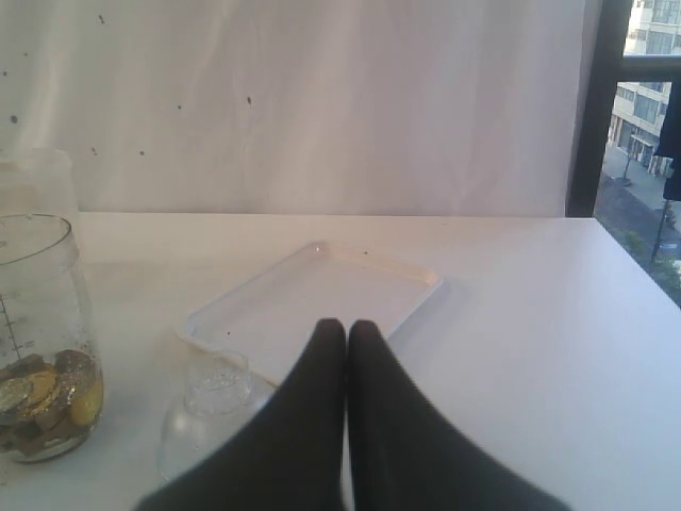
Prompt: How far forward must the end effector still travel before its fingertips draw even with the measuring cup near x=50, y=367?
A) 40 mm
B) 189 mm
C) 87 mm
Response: B) 189 mm

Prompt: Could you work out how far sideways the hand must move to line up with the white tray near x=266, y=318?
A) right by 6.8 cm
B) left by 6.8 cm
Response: B) left by 6.8 cm

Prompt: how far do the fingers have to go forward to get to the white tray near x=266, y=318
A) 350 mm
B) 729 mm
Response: A) 350 mm

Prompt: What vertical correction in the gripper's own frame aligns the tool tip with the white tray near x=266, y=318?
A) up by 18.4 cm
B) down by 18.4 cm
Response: B) down by 18.4 cm

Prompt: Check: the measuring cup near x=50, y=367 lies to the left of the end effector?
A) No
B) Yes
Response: B) Yes

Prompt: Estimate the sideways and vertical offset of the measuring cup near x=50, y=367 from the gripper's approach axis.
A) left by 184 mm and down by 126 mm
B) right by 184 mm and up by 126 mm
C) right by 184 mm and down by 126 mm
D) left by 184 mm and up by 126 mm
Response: A) left by 184 mm and down by 126 mm

